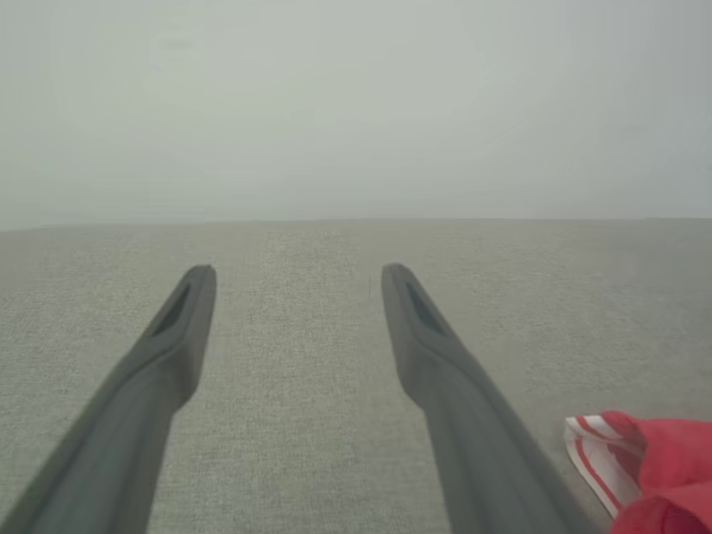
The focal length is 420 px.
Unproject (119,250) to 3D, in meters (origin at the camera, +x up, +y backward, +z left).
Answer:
(0.016, -0.374, 0.221)

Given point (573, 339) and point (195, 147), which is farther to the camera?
point (195, 147)

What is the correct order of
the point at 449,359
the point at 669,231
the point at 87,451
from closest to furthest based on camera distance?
the point at 87,451, the point at 449,359, the point at 669,231

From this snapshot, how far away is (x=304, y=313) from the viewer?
0.312 meters

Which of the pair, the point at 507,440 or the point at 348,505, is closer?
the point at 507,440

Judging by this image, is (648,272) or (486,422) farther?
(648,272)

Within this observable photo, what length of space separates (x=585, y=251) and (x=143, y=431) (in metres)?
0.448

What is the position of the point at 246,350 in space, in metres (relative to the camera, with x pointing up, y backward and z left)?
(-0.054, -0.276, 0.072)

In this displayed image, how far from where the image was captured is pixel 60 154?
52.2 cm

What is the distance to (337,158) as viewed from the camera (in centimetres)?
59.7

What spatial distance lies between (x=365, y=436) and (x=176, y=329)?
6.93 inches

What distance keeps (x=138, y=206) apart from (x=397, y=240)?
1.292 feet

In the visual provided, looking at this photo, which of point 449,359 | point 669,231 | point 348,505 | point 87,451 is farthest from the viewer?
point 669,231

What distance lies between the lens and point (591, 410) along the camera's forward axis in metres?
0.263

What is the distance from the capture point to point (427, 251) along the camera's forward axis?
15.97 inches

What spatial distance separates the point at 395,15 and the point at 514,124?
23.3 cm

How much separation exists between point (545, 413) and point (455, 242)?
0.202 metres

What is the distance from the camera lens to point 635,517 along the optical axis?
7.08 inches

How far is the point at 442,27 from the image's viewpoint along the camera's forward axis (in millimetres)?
528

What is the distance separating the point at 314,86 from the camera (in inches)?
21.14

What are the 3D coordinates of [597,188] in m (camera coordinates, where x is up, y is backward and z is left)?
(0.128, -0.706, -0.385)

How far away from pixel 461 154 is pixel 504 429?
1.995 ft

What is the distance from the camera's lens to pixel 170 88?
1.654ft
